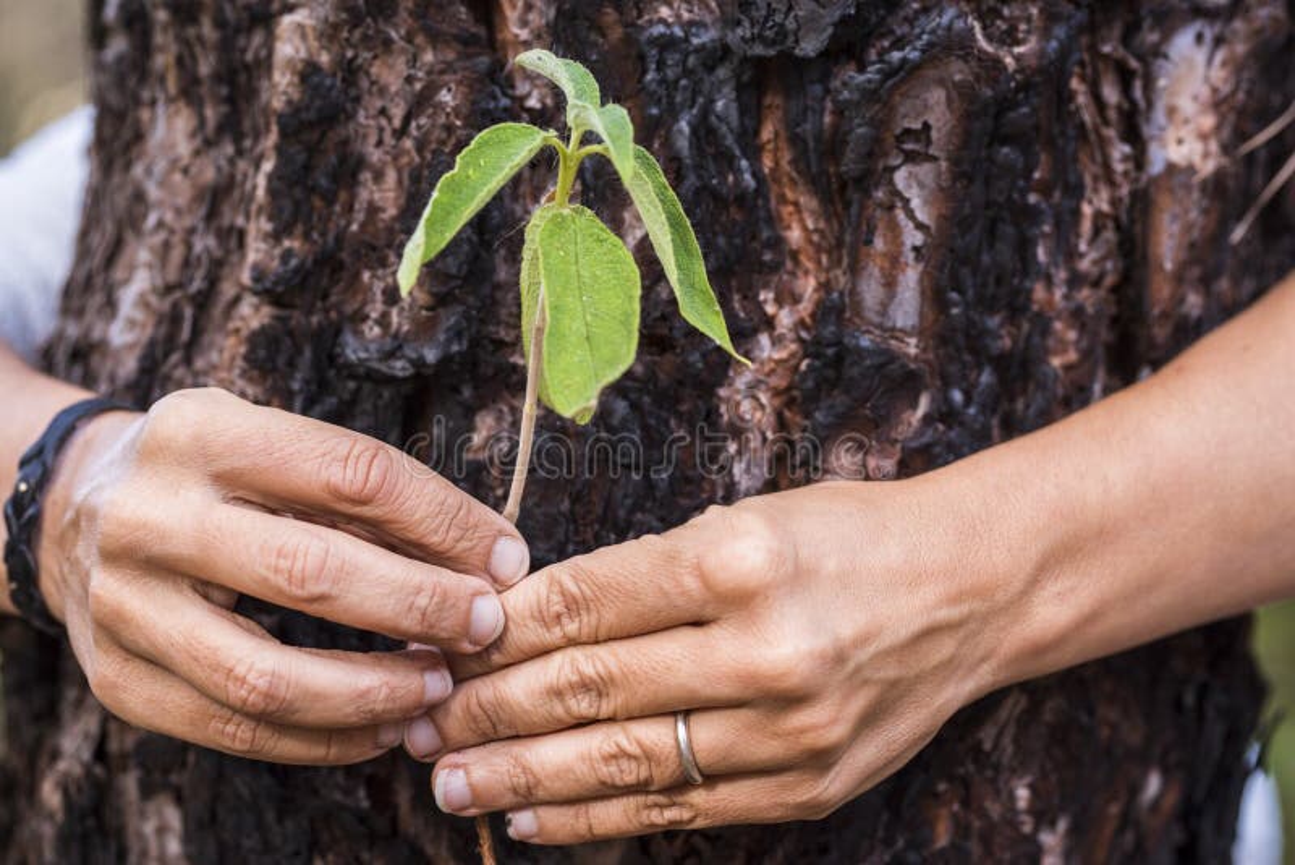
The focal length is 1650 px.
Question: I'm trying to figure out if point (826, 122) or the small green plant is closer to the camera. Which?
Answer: the small green plant

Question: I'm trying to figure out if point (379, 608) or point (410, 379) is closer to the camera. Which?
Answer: point (379, 608)

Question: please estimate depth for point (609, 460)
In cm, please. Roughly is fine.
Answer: approx. 60 cm

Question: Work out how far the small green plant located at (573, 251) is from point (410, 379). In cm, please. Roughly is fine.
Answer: approx. 14 cm

